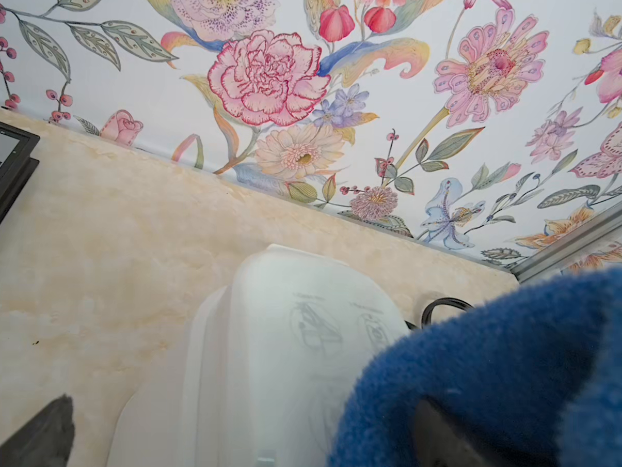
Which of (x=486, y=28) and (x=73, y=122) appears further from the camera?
(x=486, y=28)

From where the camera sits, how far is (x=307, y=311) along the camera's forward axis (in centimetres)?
14.4

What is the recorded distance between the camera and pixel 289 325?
5.33 inches

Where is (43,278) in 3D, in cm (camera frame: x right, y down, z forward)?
(-25.8, 4.1, 29.4)

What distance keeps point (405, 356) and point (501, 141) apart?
61.3cm

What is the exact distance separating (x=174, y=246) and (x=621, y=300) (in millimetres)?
395

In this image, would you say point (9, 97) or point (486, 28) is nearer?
point (9, 97)

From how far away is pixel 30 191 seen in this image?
0.33 metres

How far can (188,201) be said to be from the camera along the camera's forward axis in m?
0.45

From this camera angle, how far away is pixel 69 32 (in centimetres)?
34.9

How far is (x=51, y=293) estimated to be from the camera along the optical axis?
11.48 inches

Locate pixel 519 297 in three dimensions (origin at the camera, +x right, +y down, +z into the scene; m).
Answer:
(0.043, 0.013, 0.085)

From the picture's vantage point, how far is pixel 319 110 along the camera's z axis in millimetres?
505

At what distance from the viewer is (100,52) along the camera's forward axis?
0.37 meters

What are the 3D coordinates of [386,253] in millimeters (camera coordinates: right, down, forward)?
(126, 32, 652)

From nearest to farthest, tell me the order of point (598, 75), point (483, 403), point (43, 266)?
point (483, 403) < point (43, 266) < point (598, 75)

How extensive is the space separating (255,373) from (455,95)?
52.6 centimetres

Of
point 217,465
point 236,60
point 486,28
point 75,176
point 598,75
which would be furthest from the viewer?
point 598,75

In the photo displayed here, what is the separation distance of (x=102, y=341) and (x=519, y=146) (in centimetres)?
66.8

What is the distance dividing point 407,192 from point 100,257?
0.52m

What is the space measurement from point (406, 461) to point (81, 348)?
296 millimetres

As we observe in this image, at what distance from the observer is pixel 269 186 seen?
0.59 metres

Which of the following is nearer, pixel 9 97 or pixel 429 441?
pixel 429 441
